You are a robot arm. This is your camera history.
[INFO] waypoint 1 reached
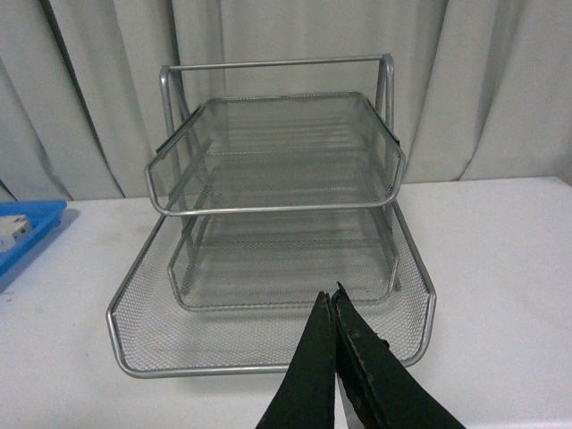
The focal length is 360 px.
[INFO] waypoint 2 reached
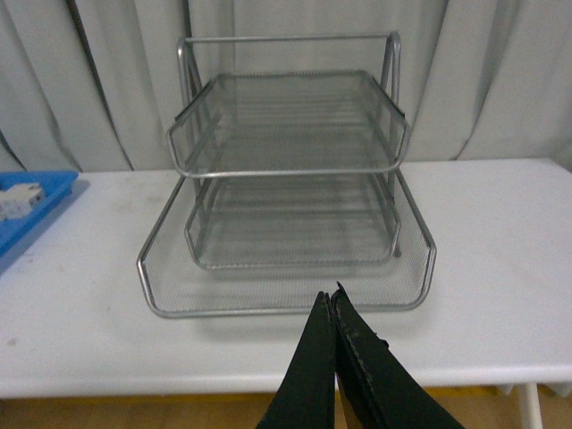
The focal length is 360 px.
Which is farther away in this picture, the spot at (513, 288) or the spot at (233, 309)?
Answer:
the spot at (513, 288)
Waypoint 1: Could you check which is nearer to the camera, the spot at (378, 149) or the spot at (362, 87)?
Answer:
the spot at (378, 149)
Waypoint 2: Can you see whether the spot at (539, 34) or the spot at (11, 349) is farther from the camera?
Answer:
the spot at (539, 34)
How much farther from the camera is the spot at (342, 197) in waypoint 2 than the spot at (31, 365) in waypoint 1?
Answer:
23.2 centimeters
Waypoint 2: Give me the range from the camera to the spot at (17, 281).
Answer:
approx. 48.2 centimeters
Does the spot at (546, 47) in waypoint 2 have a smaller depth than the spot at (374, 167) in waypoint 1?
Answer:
nope
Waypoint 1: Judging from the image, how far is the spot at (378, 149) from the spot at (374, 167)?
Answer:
approx. 2.3 centimeters
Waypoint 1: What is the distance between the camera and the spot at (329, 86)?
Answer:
approx. 59.2 centimeters
